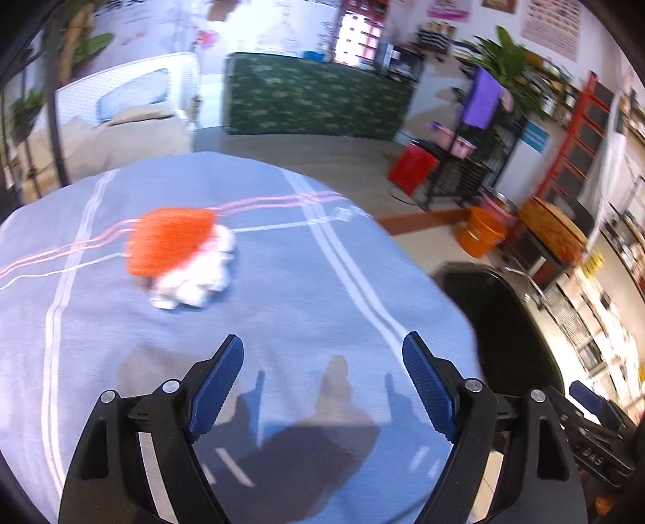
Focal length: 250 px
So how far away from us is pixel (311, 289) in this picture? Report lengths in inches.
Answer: 8.4
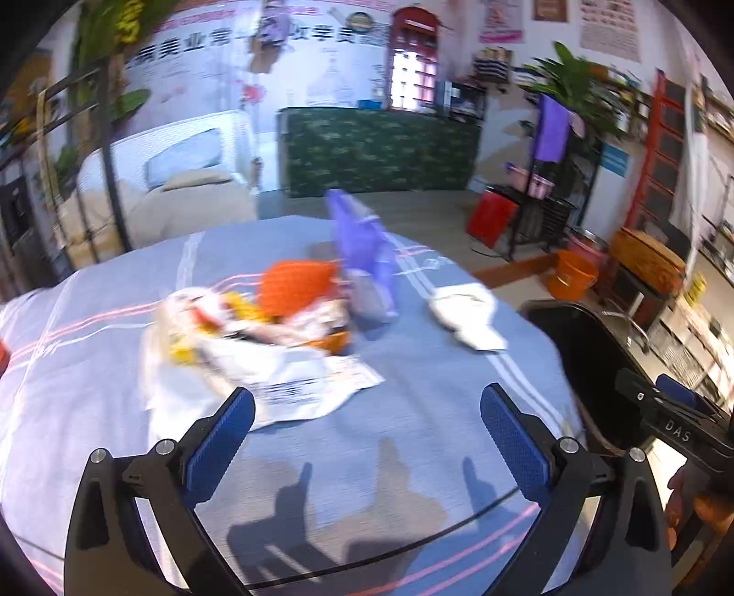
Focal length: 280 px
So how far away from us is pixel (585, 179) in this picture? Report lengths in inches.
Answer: 59.7
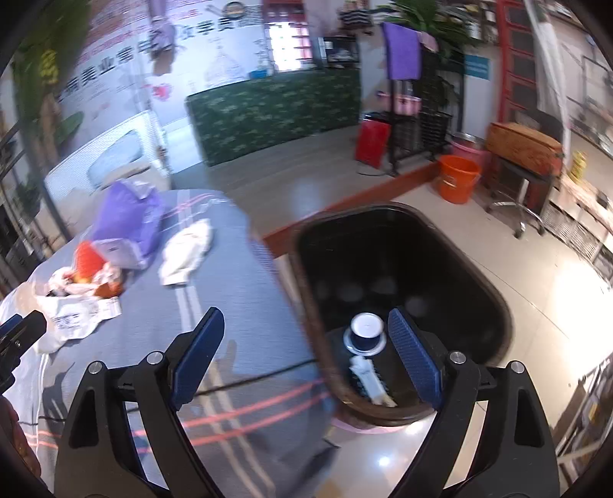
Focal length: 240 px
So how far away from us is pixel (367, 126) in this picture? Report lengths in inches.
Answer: 56.0
